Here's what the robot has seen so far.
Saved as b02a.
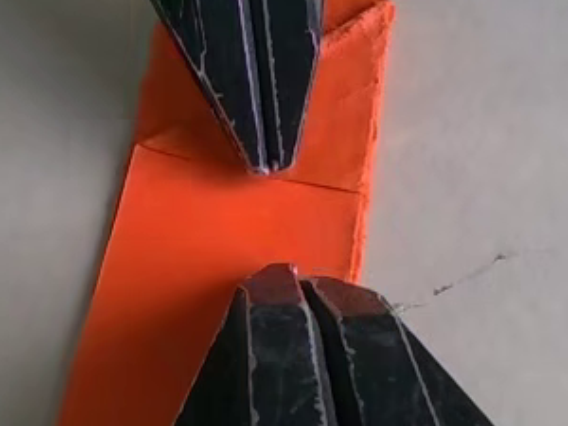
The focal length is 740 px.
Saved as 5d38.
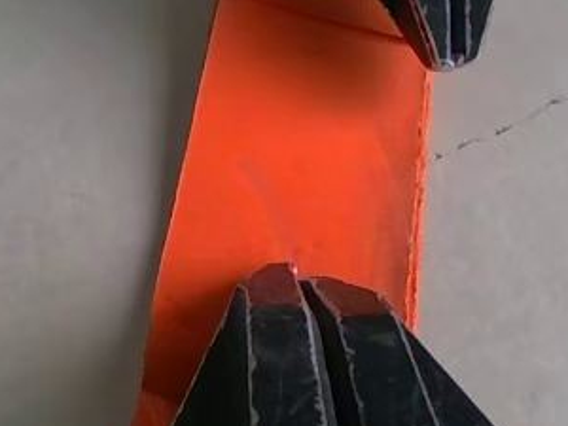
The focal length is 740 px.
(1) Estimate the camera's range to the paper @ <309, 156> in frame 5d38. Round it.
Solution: ~11 cm
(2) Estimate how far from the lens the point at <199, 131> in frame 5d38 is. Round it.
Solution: ~11 cm
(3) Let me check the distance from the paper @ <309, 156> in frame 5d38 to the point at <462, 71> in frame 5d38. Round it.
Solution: ~3 cm
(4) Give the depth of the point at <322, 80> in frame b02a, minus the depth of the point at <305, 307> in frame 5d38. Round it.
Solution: 3 cm
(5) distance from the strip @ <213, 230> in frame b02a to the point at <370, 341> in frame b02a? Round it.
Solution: ~4 cm
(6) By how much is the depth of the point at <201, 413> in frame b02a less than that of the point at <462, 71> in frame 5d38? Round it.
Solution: 6 cm
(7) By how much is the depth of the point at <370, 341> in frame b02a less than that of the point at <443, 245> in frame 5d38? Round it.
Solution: 4 cm
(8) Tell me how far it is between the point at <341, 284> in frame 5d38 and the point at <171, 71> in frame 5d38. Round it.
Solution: ~5 cm
